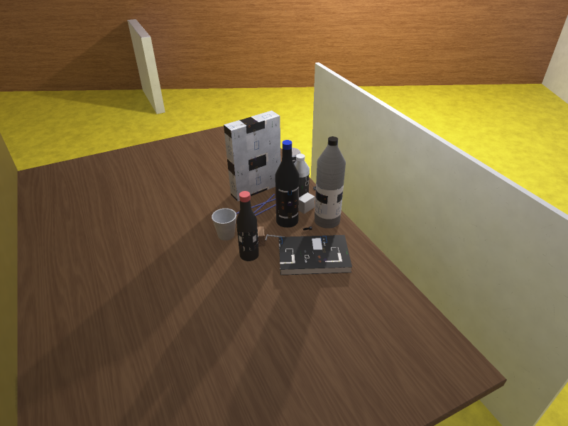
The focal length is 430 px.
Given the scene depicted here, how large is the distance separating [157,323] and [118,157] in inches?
36.41

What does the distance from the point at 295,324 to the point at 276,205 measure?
428mm

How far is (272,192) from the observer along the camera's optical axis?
1.592 meters

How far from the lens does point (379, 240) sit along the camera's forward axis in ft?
6.502

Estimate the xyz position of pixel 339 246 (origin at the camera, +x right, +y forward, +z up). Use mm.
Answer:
(172, 1320, -104)

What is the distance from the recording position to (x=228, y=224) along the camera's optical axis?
4.369 ft

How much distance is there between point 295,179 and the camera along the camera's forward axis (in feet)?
4.335

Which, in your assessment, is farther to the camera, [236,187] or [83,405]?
[236,187]

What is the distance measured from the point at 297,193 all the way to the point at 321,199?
82 mm

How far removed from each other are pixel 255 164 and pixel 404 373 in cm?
83.4

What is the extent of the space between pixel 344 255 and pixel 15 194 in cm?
120.9

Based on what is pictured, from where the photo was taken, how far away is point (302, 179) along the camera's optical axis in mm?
1493

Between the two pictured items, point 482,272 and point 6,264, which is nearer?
point 6,264

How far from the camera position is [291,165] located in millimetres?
1307

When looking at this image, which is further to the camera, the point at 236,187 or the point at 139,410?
the point at 236,187

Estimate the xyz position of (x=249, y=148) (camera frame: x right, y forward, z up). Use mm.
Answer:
(-117, 1450, 220)

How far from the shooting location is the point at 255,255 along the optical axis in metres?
1.302

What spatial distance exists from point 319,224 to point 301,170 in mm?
202

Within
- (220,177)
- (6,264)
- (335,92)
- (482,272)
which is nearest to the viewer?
(6,264)

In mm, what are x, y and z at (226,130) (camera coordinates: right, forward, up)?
(-190, 1405, 270)

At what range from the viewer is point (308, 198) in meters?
1.476

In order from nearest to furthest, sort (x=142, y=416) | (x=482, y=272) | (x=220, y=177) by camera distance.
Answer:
(x=142, y=416) → (x=482, y=272) → (x=220, y=177)

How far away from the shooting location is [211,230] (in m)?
1.422
